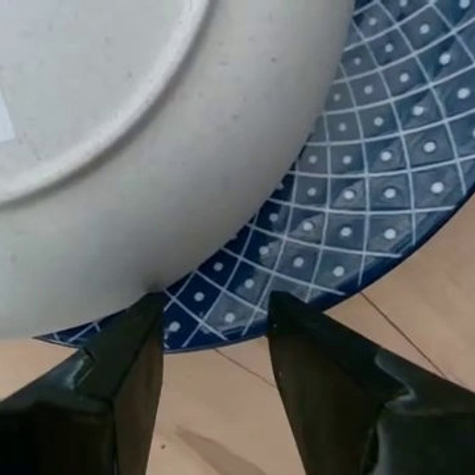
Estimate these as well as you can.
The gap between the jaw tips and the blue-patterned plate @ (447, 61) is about 81 millimetres.
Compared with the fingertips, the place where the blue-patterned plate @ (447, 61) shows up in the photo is higher.
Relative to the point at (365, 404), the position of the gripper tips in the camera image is higher.
